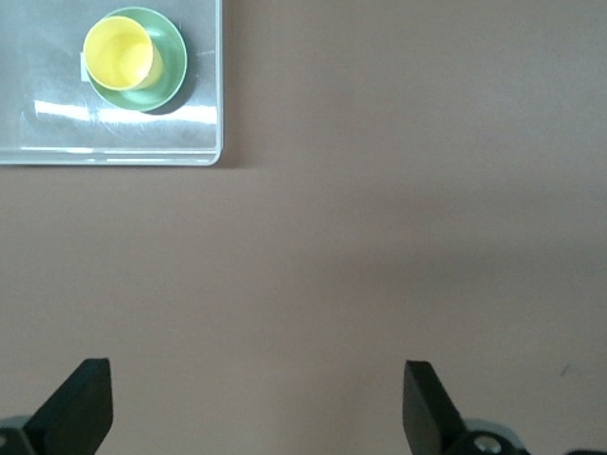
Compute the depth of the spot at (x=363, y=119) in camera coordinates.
622 mm, roughly.
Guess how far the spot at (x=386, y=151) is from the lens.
Approximately 630 mm.
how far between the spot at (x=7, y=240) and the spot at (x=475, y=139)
I'd say 617 mm.
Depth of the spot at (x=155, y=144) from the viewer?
I'd say 620 mm.
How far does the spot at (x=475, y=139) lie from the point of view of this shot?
Looks like 631 mm.
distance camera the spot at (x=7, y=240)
Roughly 632 mm.
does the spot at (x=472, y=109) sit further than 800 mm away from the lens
No.
